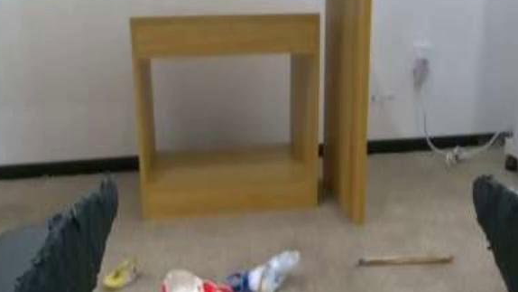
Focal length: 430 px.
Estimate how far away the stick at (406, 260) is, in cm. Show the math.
Physical span ~ 25.9 cm
Edges: (358, 262), (453, 259)
Apparent span = sqrt((453 - 358)**2 + (262 - 259)**2) = 95 px
Distance = focal length * physical span / apparent span = 430 * 25.9 / 95 = 117.2 cm
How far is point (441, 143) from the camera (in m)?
2.047
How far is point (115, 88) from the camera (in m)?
1.775
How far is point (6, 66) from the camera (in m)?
1.698
